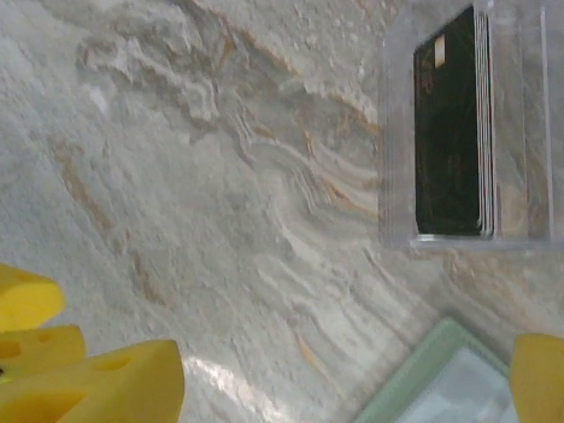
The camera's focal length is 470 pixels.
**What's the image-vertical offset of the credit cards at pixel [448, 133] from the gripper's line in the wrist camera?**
Just 0.7 cm up.

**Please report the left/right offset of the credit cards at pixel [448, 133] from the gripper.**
4.4 cm right, roughly.

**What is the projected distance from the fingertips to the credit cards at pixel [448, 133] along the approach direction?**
11.6 cm ahead.

